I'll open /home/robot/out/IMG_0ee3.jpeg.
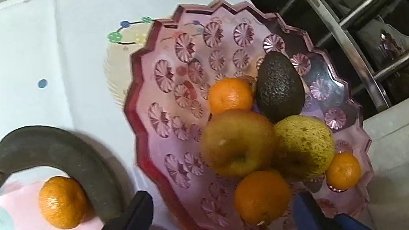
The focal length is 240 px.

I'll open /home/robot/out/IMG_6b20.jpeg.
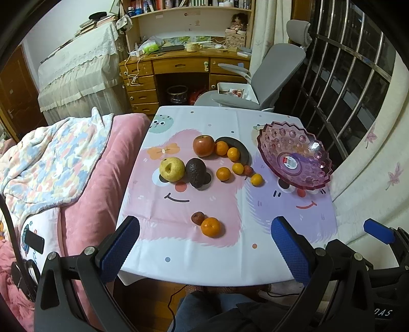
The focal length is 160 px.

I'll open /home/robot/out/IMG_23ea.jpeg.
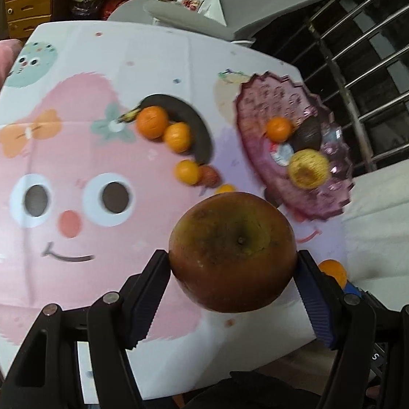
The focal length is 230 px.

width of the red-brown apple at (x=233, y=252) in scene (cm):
6
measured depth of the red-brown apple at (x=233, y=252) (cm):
9
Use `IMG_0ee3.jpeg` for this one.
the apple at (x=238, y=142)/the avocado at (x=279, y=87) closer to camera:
apple
